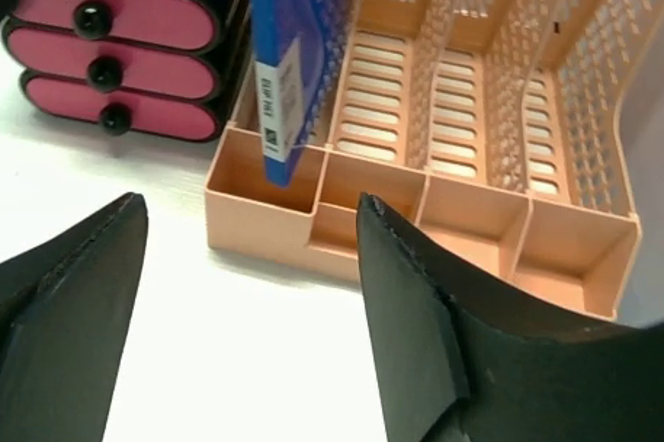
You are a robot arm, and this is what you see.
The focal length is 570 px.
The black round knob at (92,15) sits 32.1 cm from the gripper's fingertips.
